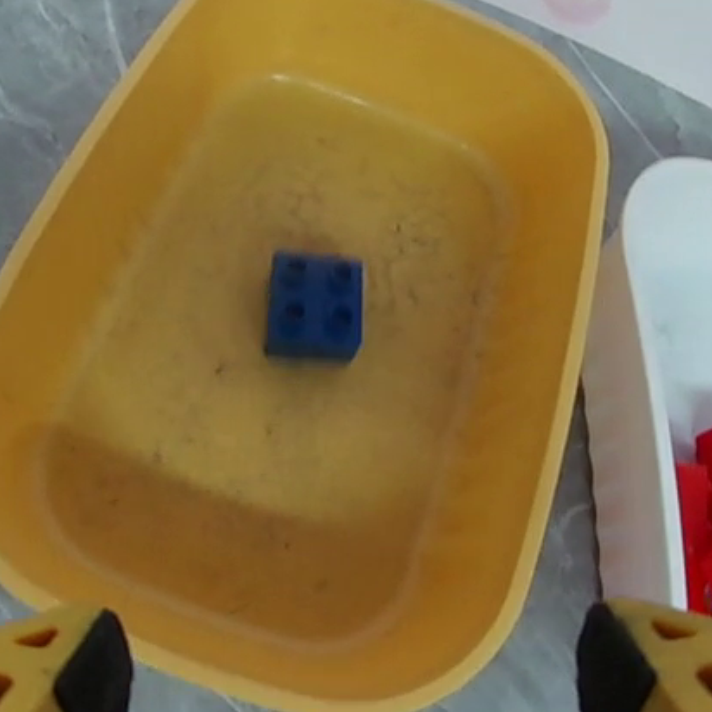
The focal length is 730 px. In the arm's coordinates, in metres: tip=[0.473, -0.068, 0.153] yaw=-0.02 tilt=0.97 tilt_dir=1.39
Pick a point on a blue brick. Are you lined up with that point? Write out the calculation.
Blue brick: at (313, 289)
Where the gripper would land, going straight down: (264, 628)
Error right in the picture ~ 0.011 m
Error up in the picture ~ 0.114 m
Picture right, in the arm's axes = (cos(yaw), sin(yaw)) = (cos(-0.02), sin(-0.02)) = (1.000, -0.020)
Picture up, in the arm's axes = (-sin(yaw), cos(yaw)) = (0.020, 1.000)
Move = error right * picture right + error up * picture up = 0.011 * (1.000, -0.020) + 0.114 * (0.020, 1.000) = (0.013, 0.114) m
Goal = tip + move = (0.473, -0.068) + (0.013, 0.114) = (0.486, 0.046) m
Distance to move = sqrt(0.013**2 + 0.114**2) = 0.115 m
Lined up (within 0.02 m)? 0.115 >= 0.02, so no
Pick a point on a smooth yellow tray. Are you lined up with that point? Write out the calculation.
Smooth yellow tray: at (308, 541)
Where the gripper would land, going straight down: (264, 628)
Error right in the picture ~ 0.014 m
Error up in the picture ~ 0.030 m
Picture right, in the arm's axes = (cos(yaw), sin(yaw)) = (cos(-0.02), sin(-0.02)) = (1.000, -0.020)
Picture up, in the arm's axes = (-sin(yaw), cos(yaw)) = (0.020, 1.000)
Move = error right * picture right + error up * picture up = 0.014 * (1.000, -0.020) + 0.030 * (0.020, 1.000) = (0.015, 0.030) m
Goal = tip + move = (0.473, -0.068) + (0.015, 0.030) = (0.488, -0.038) m
Distance to move = sqrt(0.015**2 + 0.030**2) = 0.034 m
Lined up (within 0.02 m)? 0.034 >= 0.02, so no
